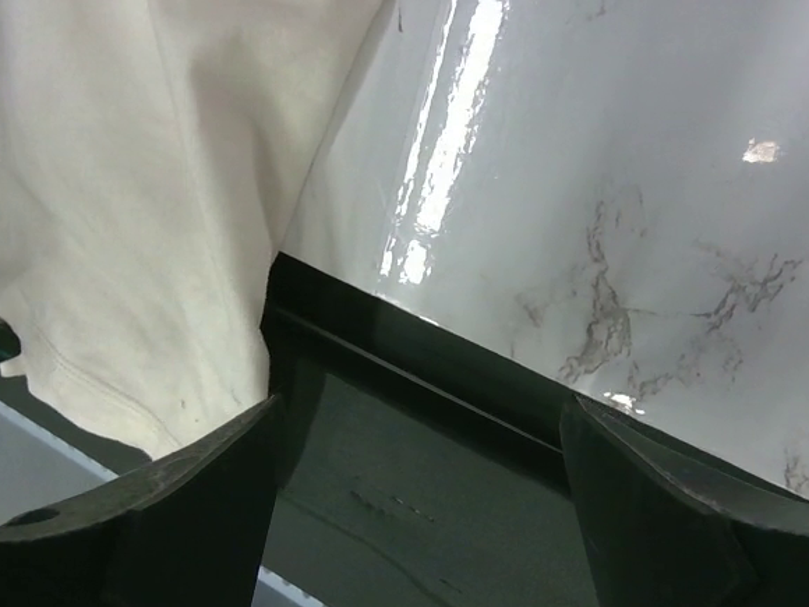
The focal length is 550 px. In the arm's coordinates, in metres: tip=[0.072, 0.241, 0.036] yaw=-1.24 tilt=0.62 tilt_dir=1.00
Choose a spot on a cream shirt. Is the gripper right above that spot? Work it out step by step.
Cream shirt: at (138, 210)
Spot straight below the gripper: (461, 366)
Gap right in the picture ≈ -0.111 m
Gap up in the picture ≈ 0.046 m
Picture right, in the arm's axes = (cos(yaw), sin(yaw)) = (cos(-1.24), sin(-1.24)) = (0.325, -0.946)
Picture up, in the arm's axes = (-sin(yaw), cos(yaw)) = (0.946, 0.325)
Move = gap right * picture right + gap up * picture up = -0.111 * (0.325, -0.946) + 0.046 * (0.946, 0.325) = (0.007, 0.120) m
Goal = tip + move = (0.072, 0.241) + (0.007, 0.120) = (0.079, 0.361) m
Distance to move = sqrt(0.007^2 + 0.120^2) = 0.120 m
Lined up (within 0.02 m)? 0.120 >= 0.02, so no
